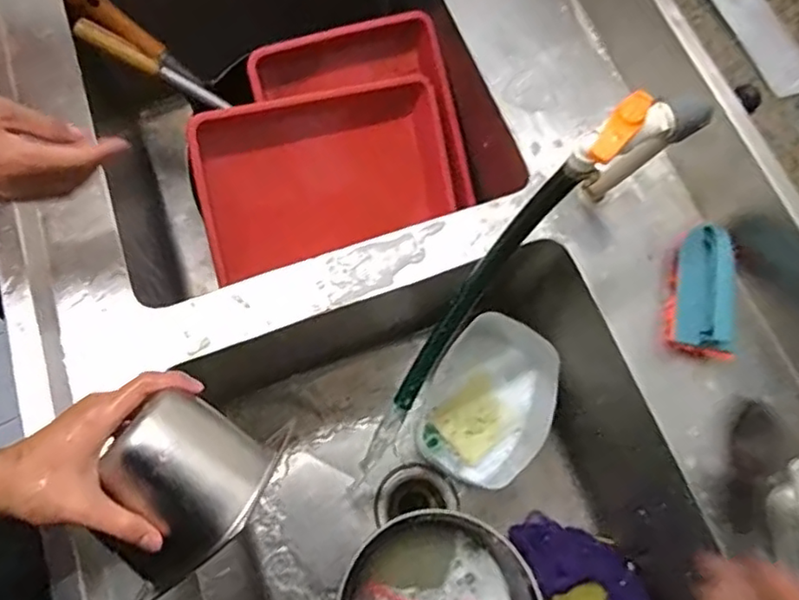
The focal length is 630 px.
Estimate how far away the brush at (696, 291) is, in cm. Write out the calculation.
Edges: (704, 224), (698, 358)
Real size across the view ~ 13.6 cm
Apparent size = sqrt((704 - 698)**2 + (358 - 224)**2) = 134 px
Distance = focal length * real size / apparent size = 630 * 13.6 / 134 = 63.9 cm
